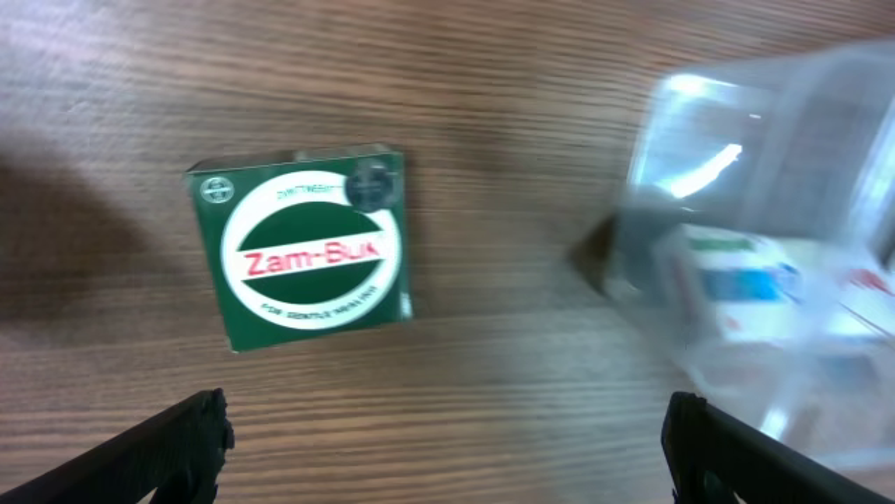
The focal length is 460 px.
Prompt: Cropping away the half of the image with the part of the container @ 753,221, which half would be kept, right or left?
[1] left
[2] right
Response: 1

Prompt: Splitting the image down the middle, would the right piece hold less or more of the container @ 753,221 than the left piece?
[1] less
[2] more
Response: 2

